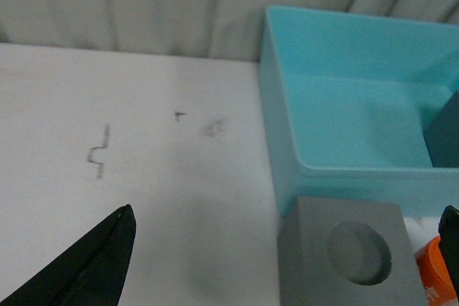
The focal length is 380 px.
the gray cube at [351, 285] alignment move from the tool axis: Right: 6.5 centimeters, then down: 15.3 centimeters.
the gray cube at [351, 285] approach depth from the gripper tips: 9.3 centimeters.
